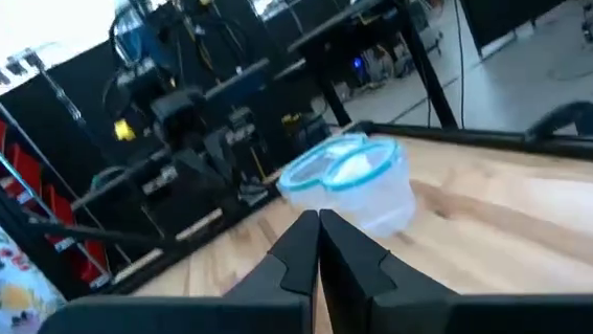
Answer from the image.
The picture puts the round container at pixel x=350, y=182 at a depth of 39.1 cm.
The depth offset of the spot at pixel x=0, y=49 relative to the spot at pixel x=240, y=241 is 154.0 cm.
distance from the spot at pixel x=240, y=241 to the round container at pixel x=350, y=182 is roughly 34.3 cm
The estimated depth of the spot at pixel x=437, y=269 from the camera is 34.2 cm.
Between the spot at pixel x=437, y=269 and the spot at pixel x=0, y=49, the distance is 297.0 cm.
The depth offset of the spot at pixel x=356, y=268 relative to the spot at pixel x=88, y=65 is -218.4 cm.
